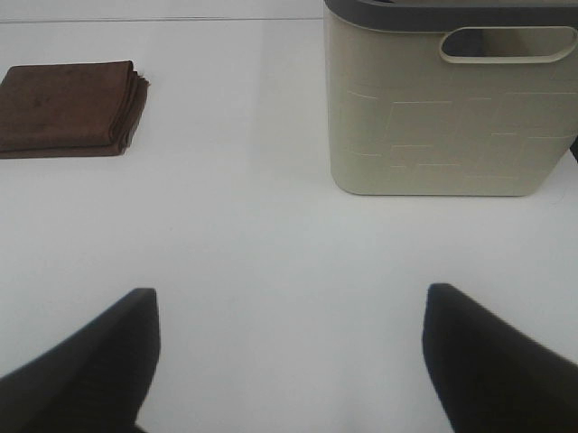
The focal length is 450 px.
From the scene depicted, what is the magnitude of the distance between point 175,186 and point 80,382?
1.387ft

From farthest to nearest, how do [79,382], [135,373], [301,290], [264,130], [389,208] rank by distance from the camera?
[264,130] > [389,208] > [301,290] > [135,373] > [79,382]

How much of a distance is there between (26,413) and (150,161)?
47.1 cm

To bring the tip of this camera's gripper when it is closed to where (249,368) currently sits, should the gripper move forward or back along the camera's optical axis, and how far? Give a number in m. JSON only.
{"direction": "forward", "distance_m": 0.240}

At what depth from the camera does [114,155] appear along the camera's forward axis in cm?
51.9

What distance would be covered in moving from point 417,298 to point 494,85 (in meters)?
0.186

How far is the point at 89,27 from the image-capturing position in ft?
2.308

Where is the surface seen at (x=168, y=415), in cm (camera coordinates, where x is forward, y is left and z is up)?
(33.9, 9.0, -16.0)

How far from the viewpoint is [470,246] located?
1.415 ft

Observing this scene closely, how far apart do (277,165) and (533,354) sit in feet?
1.415

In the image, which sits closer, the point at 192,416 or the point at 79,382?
the point at 79,382

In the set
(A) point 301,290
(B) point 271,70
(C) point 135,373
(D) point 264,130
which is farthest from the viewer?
(B) point 271,70

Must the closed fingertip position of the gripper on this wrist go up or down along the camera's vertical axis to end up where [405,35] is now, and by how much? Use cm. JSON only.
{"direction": "up", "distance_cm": 14.4}

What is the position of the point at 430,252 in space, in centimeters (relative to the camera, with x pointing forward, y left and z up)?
(42.8, -13.3, -4.8)

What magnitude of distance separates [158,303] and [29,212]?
0.183 metres

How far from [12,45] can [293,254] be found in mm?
556

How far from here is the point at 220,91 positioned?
59.6 centimetres

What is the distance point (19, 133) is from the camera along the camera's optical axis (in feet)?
1.689

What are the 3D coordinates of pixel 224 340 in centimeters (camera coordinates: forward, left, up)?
(37.6, 5.4, -11.6)

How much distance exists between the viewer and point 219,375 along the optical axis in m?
0.357

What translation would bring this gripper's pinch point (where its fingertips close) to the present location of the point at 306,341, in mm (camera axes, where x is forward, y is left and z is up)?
(254, -14, -85)

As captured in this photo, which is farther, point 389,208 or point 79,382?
point 389,208

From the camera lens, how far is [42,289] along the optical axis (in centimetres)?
40.9

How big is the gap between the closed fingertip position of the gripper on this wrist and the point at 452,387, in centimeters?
4.2

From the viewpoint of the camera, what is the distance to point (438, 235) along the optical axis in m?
0.440

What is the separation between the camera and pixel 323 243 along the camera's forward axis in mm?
437

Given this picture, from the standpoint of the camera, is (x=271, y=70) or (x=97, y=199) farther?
(x=271, y=70)
